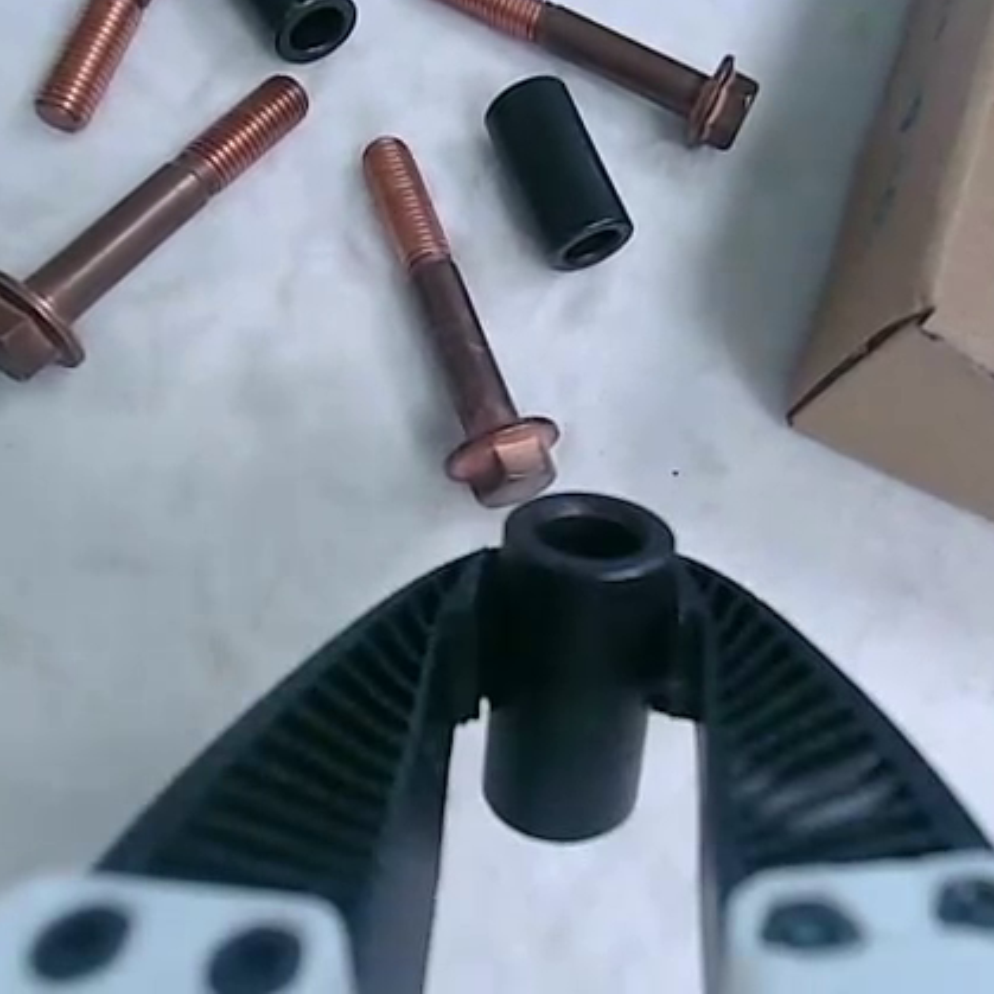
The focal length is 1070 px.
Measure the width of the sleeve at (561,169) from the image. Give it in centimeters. 1.6 cm
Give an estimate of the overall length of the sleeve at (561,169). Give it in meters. 0.037 m
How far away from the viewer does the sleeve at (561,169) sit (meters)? 0.203 m
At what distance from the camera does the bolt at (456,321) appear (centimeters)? 19.4 cm
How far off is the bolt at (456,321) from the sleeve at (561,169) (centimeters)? 3.6 cm
